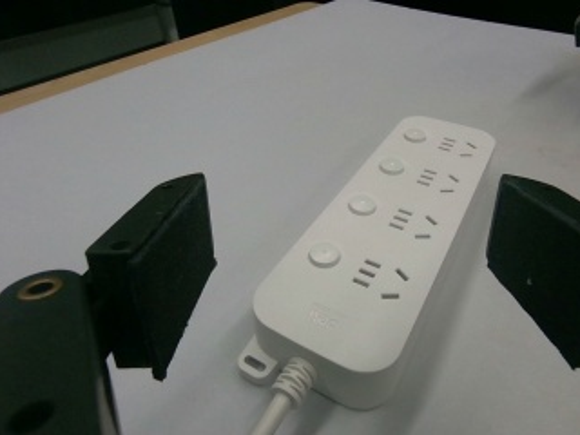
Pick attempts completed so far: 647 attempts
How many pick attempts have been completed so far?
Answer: 647 attempts
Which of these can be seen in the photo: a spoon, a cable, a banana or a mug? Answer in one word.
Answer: Cable
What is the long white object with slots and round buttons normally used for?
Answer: It is used to plug in several electrical devices from one wall outlet.
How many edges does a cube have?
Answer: 12 edges
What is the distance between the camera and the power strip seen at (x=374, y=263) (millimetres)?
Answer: About 181 millimetres
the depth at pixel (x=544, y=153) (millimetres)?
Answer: About 295 millimetres
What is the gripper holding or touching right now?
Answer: The gripper isn't holding or touching anything; its jaws are open.
